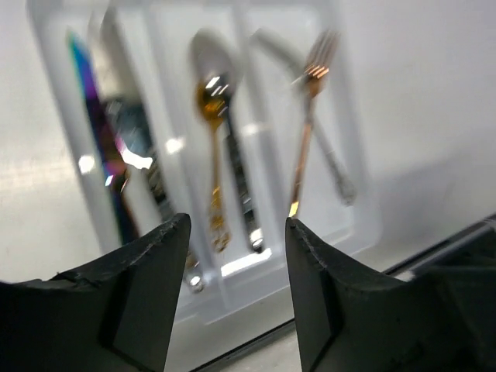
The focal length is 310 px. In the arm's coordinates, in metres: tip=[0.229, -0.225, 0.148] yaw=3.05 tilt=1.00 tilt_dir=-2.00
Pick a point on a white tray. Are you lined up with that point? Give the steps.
White tray: at (157, 30)
Going straight down, the gripper lands at: (173, 211)
Error right in the image ≈ -0.018 m
Error up in the image ≈ 0.154 m
Image right, in the arm's axes = (cos(yaw), sin(yaw)) = (cos(3.05), sin(3.05)) = (-0.996, 0.091)
Image up, in the arm's axes = (-sin(yaw), cos(yaw)) = (-0.091, -0.996)
Move = error right * image right + error up * image up = -0.018 * (-0.996, 0.091) + 0.154 * (-0.091, -0.996) = (0.004, -0.155) m
Target = tip + move = (0.229, -0.225) + (0.004, -0.155) = (0.233, -0.380) m
Distance to move = sqrt(0.004^2 + (-0.155)^2) = 0.155 m
Lined up (within 0.02 m)? 0.155 >= 0.02, so no
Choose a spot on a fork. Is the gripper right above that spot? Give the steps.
Fork: at (322, 52)
Going straight down, the gripper lands at: (173, 211)
Error right in the image ≈ 0.139 m
Error up in the image ≈ 0.159 m
Image right, in the arm's axes = (cos(yaw), sin(yaw)) = (cos(3.05), sin(3.05)) = (-0.996, 0.091)
Image up, in the arm's axes = (-sin(yaw), cos(yaw)) = (-0.091, -0.996)
Move = error right * image right + error up * image up = 0.139 * (-0.996, 0.091) + 0.159 * (-0.091, -0.996) = (-0.153, -0.146) m
Target = tip + move = (0.229, -0.225) + (-0.153, -0.146) = (0.076, -0.371) m
Distance to move = sqrt((-0.153)^2 + (-0.146)^2) = 0.211 m
Lined up (within 0.02 m)? 0.211 >= 0.02, so no
